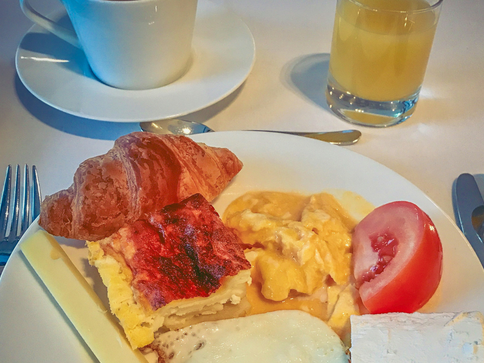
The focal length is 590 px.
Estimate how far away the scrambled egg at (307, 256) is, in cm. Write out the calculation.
Edge pixels: (226, 208), (372, 208)
Actual size ≈ 7.5 cm
Size in the image = 372 - 226 = 146 px
Depth = focal length * actual size / size in the image = 590 * 7.5 / 146 = 30.3 cm
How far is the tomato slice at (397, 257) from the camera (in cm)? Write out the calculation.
Edge pixels: (397, 201), (397, 311)
Actual size ≈ 5.2 cm
Size in the image = 311 - 201 = 110 px
Depth = focal length * actual size / size in the image = 590 * 5.2 / 110 = 27.9 cm
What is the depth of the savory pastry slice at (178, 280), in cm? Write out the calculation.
Edge pixels: (109, 302), (242, 243)
Actual size ≈ 6.7 cm
Size in the image = sqrt((242 - 109)^2 + (302 - 243)^2) = 145 px
Depth = focal length * actual size / size in the image = 590 * 6.7 / 145 = 27.3 cm
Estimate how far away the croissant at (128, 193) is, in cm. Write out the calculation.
Edge pixels: (39, 222), (235, 154)
Actual size ≈ 10.3 cm
Size in the image = sqrt((235 - 39)^2 + (222 - 154)^2) = 207 px
Depth = focal length * actual size / size in the image = 590 * 10.3 / 207 = 29.4 cm
